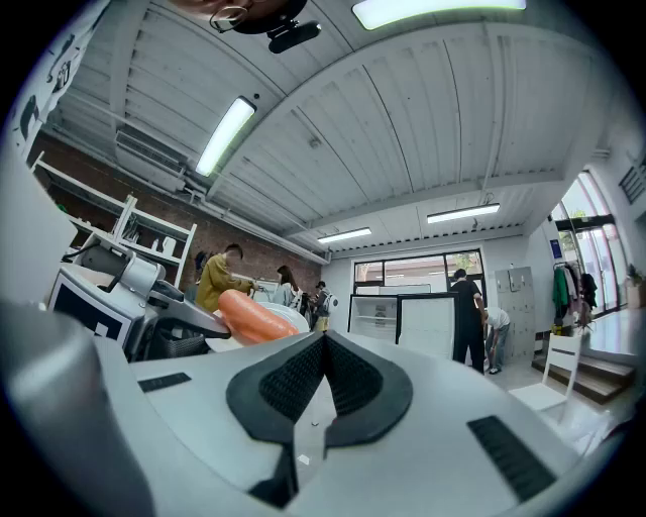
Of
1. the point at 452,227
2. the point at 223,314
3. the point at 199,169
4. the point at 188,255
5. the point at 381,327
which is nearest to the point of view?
the point at 223,314

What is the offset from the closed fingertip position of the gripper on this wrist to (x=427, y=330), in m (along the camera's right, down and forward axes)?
(0.640, 0.402, 0.678)

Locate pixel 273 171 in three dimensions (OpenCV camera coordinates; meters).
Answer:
(-0.771, -1.279, 2.029)

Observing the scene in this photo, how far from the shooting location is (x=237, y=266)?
296.5cm

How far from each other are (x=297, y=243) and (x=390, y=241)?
2.680m

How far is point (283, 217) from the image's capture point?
3.265m

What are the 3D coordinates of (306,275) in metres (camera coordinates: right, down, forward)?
(-0.573, 0.558, 4.660)

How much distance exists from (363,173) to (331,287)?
3660mm

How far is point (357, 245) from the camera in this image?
14.446 ft

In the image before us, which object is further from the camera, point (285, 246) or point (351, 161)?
point (285, 246)

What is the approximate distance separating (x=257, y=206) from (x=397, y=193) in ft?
8.634

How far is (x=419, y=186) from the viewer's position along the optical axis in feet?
6.471

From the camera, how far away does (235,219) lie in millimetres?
2683

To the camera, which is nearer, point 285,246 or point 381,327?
point 381,327

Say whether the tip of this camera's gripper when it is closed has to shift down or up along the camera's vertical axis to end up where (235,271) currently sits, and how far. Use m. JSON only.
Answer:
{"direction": "down", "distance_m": 0.239}

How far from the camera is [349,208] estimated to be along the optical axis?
108.23 inches

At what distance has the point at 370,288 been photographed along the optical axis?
4336mm

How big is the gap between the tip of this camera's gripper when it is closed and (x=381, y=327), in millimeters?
1344

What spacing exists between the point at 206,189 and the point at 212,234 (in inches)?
34.45

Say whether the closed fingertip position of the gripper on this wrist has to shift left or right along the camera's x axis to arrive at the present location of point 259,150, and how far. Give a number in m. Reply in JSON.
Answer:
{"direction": "left", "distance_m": 0.852}

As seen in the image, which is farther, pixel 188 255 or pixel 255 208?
pixel 255 208

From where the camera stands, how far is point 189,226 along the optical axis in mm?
2237

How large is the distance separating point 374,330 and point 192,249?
3127mm

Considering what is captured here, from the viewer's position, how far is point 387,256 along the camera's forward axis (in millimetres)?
4223

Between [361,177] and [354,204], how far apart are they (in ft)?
2.119

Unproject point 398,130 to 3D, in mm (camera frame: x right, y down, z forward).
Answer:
(792, -1367, 1275)

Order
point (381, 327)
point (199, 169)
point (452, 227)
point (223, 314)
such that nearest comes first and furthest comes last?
point (223, 314)
point (381, 327)
point (199, 169)
point (452, 227)
